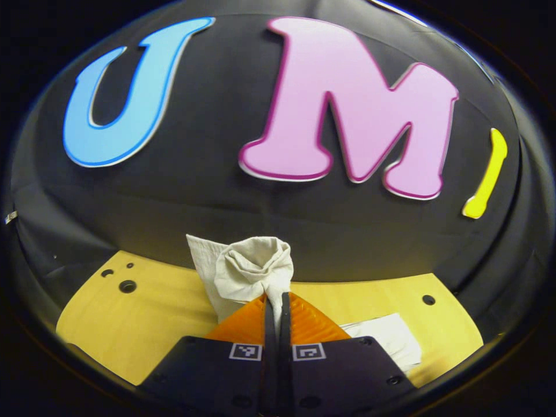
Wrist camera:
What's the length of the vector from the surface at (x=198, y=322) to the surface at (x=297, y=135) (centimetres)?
Best guess: 41.7 centimetres.
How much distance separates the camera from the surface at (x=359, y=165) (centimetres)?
I'd estimate 23.1 centimetres.
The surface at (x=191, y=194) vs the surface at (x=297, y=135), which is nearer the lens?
The surface at (x=297, y=135) is nearer the lens.
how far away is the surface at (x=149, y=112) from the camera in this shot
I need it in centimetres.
The depth is 16.9 centimetres.
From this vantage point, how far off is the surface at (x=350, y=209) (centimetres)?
The surface at (x=350, y=209) sits about 27.6 centimetres away.
